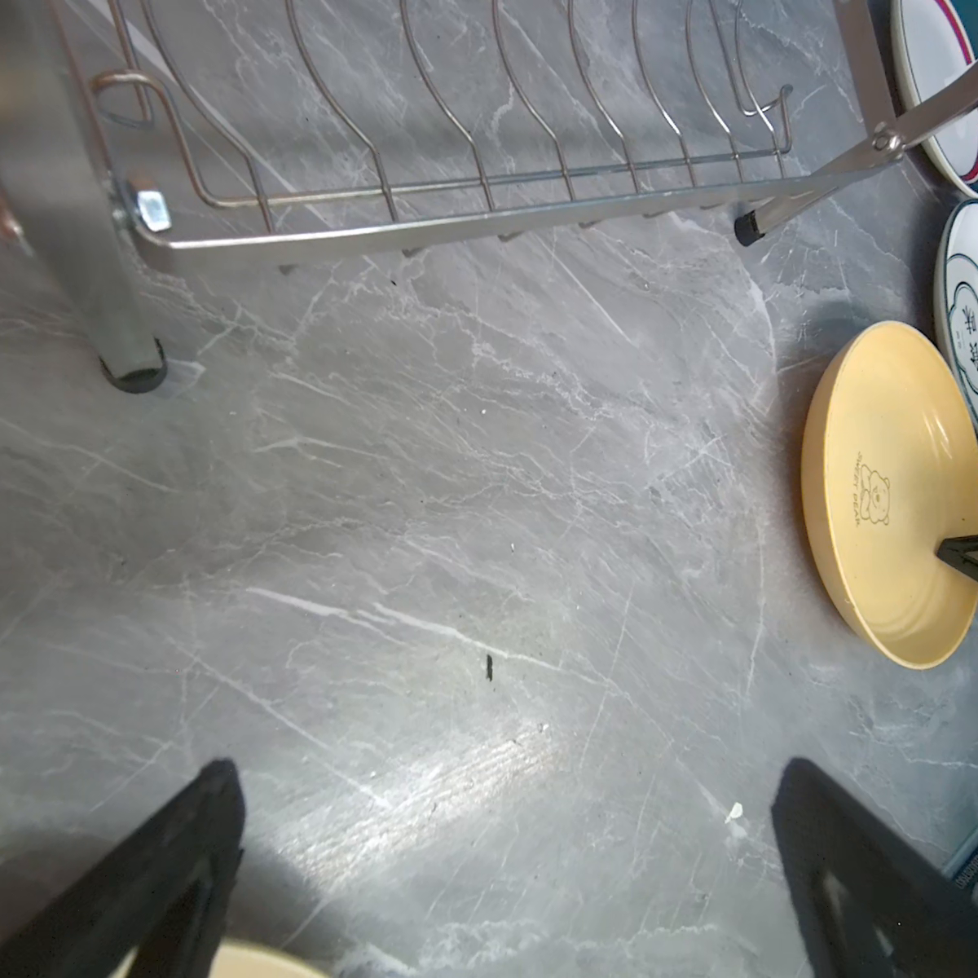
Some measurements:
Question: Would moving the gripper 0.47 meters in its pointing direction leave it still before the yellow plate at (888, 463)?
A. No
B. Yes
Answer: A

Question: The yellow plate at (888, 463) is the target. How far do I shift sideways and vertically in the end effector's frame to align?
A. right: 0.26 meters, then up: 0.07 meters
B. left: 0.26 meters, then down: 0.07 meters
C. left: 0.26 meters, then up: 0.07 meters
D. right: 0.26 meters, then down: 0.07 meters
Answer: D

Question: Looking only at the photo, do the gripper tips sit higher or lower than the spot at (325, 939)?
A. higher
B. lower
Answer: A

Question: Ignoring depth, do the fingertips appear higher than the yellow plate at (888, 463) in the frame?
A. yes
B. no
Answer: B

